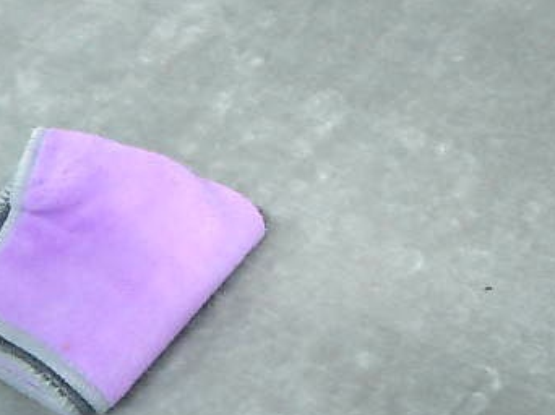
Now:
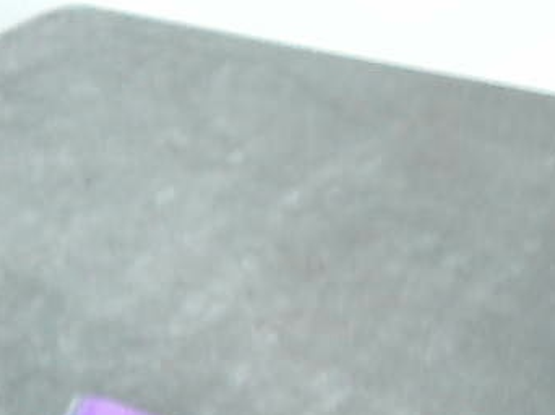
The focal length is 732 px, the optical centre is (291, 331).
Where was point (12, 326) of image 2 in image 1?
out of view
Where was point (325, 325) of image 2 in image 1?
[316, 42]
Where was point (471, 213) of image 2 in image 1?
out of view
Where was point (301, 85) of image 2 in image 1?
out of view
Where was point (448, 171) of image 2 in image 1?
out of view
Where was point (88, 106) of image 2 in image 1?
out of view
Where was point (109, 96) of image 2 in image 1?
out of view
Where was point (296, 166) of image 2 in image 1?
out of view
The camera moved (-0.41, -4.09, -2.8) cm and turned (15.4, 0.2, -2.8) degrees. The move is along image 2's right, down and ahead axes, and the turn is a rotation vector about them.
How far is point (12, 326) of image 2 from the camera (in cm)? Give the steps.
Match in image 1: out of view, so can't triangulate
Depth ≈ 49.1 cm
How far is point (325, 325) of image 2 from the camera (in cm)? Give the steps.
Match in image 1: (316, 42)
Lens distortion: small
With the camera's turn undone = (316, 42) rotated by (-15.4, -0.2, 2.8) degrees = (320, 254)
Parallax in y = 254 − 325 = -71 px
Pixels from centre = 254 − 331 = -77 px
Depth = (focal length × move down − pixels from centre × move ahead) ÷ parallax = (732 × (-4.09) − (-77) × (-2.8)) ÷ (-71) = (-2993.88 − 215.6) ÷ (-71) = -3209.48 ÷ (-71) = 45.2 cm
